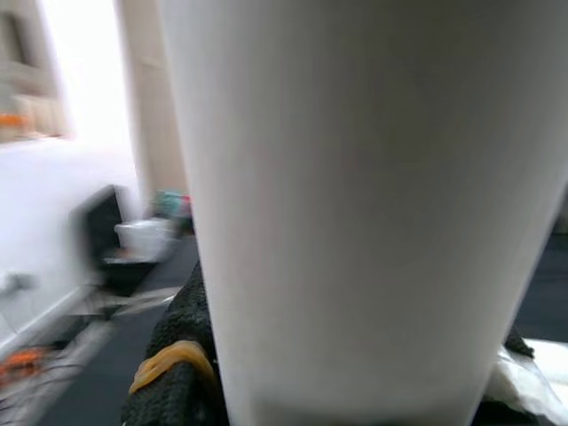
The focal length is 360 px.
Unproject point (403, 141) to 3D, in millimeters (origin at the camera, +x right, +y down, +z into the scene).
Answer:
(16, -9, 48)

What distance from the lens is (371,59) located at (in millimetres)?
46

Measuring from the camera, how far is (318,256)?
0.053m

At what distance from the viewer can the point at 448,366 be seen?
2.37 inches

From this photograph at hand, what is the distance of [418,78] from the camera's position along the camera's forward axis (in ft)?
0.152

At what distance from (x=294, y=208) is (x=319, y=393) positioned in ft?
0.114

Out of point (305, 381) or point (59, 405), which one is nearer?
point (305, 381)

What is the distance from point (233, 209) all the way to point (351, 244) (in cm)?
1.9

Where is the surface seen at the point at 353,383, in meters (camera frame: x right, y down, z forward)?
(0.012, 0.030, 0.061)

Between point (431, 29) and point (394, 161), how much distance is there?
0.055ft

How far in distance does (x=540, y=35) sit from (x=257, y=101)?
0.123 ft

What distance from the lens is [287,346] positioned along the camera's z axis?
6.0 centimetres

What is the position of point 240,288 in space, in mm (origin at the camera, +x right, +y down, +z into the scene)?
(-8, 13, 60)

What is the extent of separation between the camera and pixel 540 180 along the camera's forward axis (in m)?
0.052

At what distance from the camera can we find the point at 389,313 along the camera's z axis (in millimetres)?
55

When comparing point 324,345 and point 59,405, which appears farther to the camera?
point 59,405

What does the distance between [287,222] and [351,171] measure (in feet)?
0.039

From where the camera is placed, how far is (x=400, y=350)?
58mm

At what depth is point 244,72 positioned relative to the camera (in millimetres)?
49

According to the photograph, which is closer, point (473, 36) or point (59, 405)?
point (473, 36)

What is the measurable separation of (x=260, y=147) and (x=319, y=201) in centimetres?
1.1
